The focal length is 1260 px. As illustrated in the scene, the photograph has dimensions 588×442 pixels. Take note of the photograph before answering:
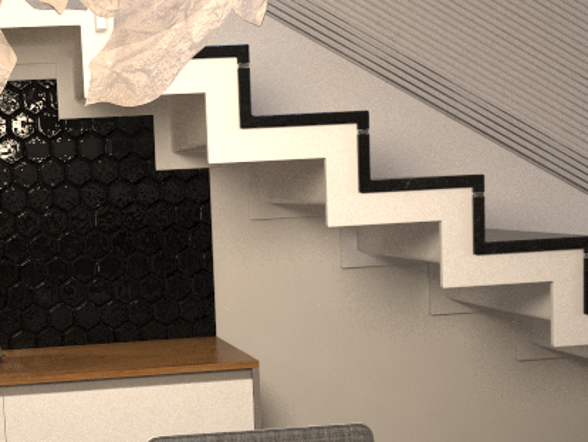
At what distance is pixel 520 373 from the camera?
429 cm

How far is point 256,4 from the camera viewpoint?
4.57 ft

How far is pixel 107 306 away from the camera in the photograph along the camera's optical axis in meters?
3.91

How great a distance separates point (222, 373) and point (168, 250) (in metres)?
0.65

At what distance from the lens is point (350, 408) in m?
4.14

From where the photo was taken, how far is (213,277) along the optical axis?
4.00m

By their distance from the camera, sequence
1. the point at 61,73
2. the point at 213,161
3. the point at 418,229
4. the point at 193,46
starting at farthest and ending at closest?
the point at 61,73 > the point at 418,229 > the point at 213,161 > the point at 193,46

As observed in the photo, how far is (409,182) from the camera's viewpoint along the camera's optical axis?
322 cm

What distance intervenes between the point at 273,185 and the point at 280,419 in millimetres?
772

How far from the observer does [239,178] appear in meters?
4.03

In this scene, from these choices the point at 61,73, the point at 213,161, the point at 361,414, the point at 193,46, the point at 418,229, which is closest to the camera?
the point at 193,46

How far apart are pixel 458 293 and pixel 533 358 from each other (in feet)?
1.30

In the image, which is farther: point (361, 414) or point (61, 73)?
point (361, 414)

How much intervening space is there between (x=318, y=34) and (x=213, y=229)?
1069 millimetres

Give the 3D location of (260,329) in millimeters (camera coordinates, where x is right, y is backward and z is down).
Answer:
(-106, -4062, 347)

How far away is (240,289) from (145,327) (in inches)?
13.1

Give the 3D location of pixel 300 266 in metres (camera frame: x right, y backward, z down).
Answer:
(0.02, -4.09, 0.15)

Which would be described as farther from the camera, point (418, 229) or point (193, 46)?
point (418, 229)

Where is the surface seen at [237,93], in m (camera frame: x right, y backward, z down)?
(-0.14, -3.11, -0.31)

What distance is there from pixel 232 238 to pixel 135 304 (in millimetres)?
375

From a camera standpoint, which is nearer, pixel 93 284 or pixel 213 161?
pixel 213 161

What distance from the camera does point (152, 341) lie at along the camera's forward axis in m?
3.92

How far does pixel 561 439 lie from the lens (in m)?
4.33
